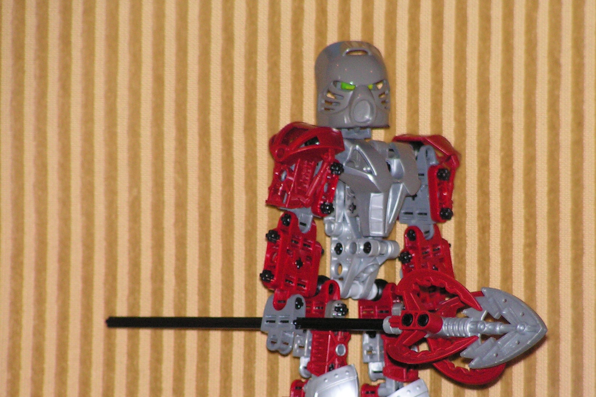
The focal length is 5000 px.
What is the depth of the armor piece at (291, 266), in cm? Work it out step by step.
Opposite edges: (292, 212), (278, 309)
Physical size ≈ 3.8 cm
Size in pixels = √((292 − 278)² + (309 − 212)²) = 98 px
Distance from the camera = focal length × physical size / size in pixels = 5000 × 3.8 / 98 = 193.9 cm
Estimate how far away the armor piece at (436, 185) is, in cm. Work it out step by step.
Opposite edges: (405, 134), (449, 220)
Physical size ≈ 3.8 cm
Size in pixels = √((449 − 405)² + (220 − 134)²) = 97 px
Distance from the camera = focal length × physical size / size in pixels = 5000 × 3.8 / 97 = 195.9 cm
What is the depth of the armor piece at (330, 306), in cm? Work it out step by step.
Opposite edges: (321, 275), (322, 374)
Physical size ≈ 3.9 cm
Size in pixels = √((322 − 321)² + (374 − 275)²) = 99 px
Distance from the camera = focal length × physical size / size in pixels = 5000 × 3.9 / 99 = 197.0 cm
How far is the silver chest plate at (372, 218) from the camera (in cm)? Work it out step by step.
Opposite edges: (384, 141), (350, 297)
Physical size ≈ 6.3 cm
Size in pixels = √((384 − 350)² + (297 − 141)²) = 160 px
Distance from the camera = focal length × physical size / size in pixels = 5000 × 6.3 / 160 = 196.9 cm
